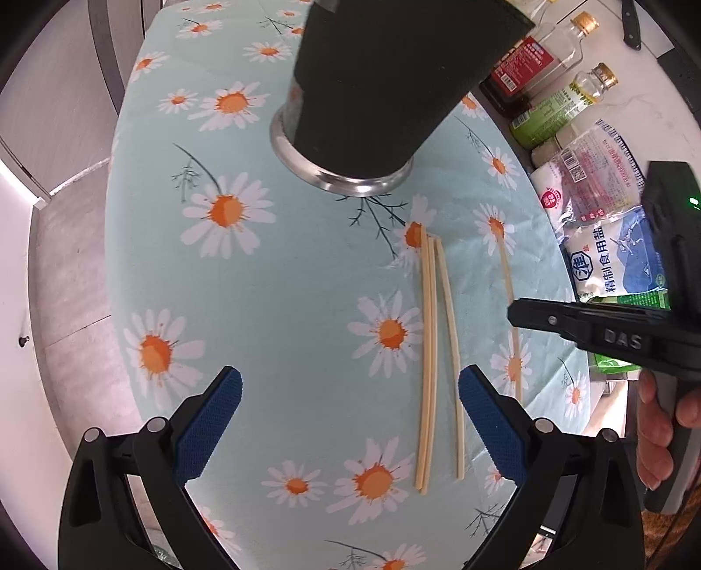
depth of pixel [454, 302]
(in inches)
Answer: It's about 7.7 in away.
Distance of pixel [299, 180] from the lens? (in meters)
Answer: Close to 0.173 m.
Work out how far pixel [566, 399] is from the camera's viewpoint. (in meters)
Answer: 0.234 m or so.
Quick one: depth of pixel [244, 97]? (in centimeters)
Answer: Its depth is about 17.1 cm.
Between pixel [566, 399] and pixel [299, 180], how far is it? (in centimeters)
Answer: Best guess: 36.6 cm.
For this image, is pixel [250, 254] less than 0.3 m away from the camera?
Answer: Yes.
